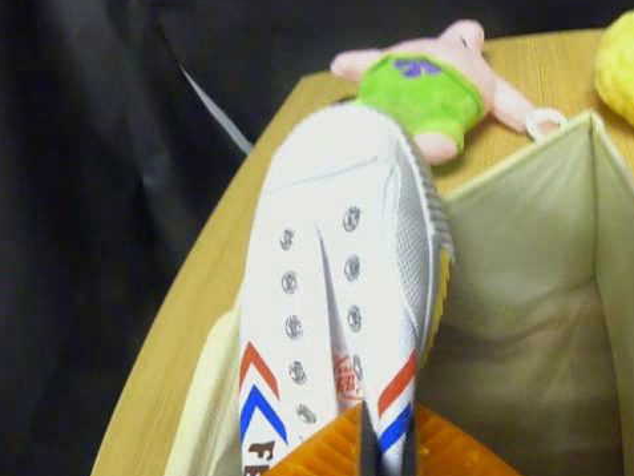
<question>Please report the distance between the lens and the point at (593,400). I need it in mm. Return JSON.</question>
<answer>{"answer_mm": 216}</answer>
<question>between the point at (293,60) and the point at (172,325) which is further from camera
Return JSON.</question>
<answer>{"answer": "point at (293,60)"}</answer>
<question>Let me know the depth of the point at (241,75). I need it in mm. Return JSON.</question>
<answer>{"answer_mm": 868}</answer>
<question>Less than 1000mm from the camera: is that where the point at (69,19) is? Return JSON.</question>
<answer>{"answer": true}</answer>
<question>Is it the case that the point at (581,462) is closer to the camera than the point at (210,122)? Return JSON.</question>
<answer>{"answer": true}</answer>
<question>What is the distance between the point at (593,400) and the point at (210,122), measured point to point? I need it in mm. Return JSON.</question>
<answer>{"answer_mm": 930}</answer>
